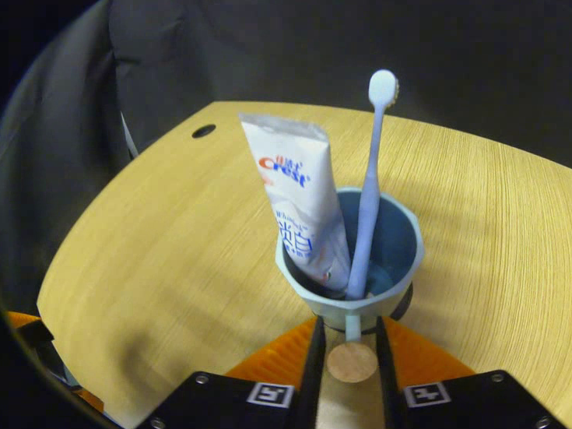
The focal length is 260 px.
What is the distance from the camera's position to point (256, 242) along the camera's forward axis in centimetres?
28.6

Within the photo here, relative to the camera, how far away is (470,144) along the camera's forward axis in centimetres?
29.6

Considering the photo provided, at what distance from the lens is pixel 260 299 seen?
0.777ft

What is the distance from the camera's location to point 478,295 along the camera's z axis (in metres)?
0.170

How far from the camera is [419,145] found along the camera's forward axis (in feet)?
1.053

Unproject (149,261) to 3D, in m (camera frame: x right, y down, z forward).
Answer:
(-0.198, 0.073, 0.311)

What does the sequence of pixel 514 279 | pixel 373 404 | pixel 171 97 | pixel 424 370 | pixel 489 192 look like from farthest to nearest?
pixel 171 97
pixel 489 192
pixel 514 279
pixel 373 404
pixel 424 370

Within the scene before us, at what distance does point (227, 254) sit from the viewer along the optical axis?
0.285m

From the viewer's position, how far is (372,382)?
0.509 ft

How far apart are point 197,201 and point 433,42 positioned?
42.5cm

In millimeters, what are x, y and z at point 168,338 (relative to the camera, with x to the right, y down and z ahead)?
(-145, 154, 229)

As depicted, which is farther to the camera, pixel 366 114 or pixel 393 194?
pixel 366 114

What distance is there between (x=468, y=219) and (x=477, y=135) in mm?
207

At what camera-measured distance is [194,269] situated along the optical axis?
283mm

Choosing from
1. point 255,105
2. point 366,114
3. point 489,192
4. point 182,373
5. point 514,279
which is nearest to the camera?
point 514,279

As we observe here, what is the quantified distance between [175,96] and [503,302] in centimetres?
85.8

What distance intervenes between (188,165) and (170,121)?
0.387 metres

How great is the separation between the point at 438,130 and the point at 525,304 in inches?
12.87

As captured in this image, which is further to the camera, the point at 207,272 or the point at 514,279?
the point at 207,272

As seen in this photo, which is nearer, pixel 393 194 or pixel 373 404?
pixel 373 404

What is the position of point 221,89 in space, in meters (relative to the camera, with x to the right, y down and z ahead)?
(-0.170, -0.327, 0.508)

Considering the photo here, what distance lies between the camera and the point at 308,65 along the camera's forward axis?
1.195 ft

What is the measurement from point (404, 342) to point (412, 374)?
1.18 inches
